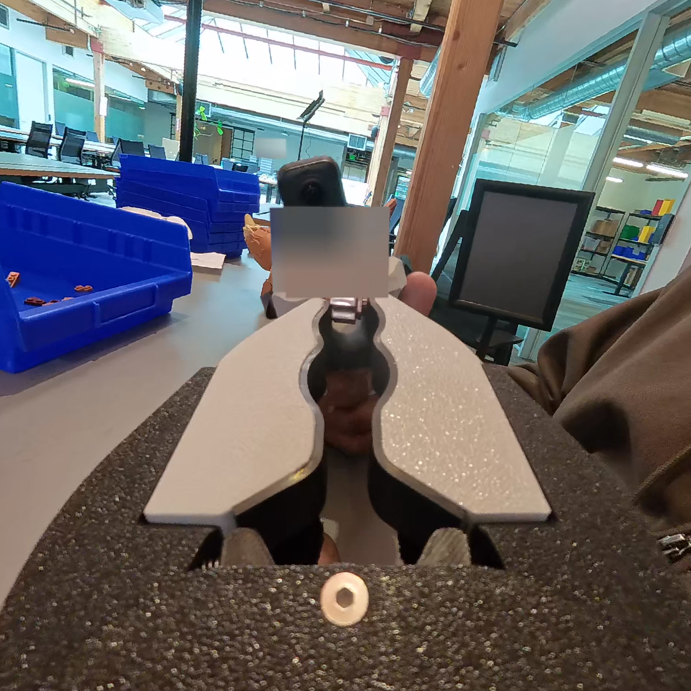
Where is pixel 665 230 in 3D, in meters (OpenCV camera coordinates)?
(1.634, -0.594, 1.999)

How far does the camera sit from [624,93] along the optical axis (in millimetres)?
2559

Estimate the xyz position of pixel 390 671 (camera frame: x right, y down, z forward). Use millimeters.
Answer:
(5, 36, 45)

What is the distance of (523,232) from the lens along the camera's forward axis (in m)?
0.891

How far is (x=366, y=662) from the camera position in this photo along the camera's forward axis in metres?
0.046

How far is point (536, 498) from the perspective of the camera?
0.067 metres

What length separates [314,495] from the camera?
76 mm

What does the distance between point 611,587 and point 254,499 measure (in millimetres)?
53

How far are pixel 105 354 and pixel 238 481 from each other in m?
0.344

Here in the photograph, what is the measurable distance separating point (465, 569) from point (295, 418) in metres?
0.041

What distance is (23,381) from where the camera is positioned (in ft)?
0.974

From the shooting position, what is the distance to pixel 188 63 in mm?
1405

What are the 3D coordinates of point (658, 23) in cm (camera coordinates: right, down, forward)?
(195.1, -201.2, 238.1)

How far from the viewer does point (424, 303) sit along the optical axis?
0.227m

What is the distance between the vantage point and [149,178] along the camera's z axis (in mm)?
971
